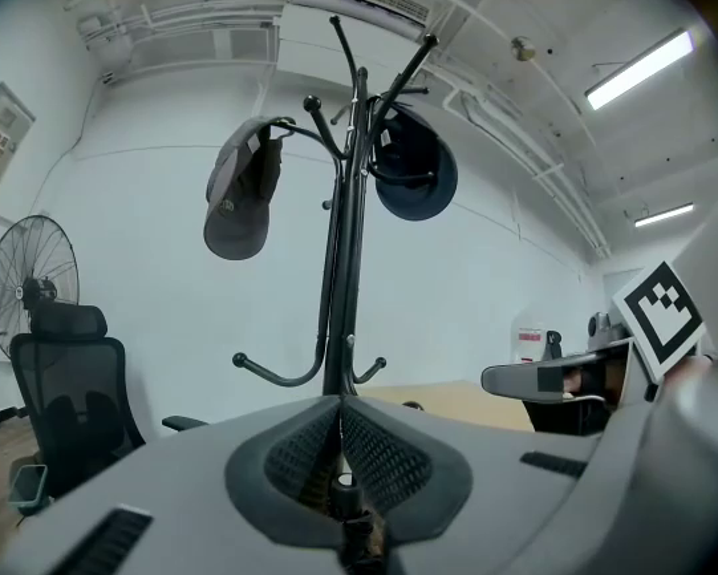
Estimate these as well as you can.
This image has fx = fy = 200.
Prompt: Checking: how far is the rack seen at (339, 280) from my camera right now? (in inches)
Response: 10.4

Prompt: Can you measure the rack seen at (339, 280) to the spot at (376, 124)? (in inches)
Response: 11.7

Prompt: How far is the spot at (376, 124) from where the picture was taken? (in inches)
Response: 12.3

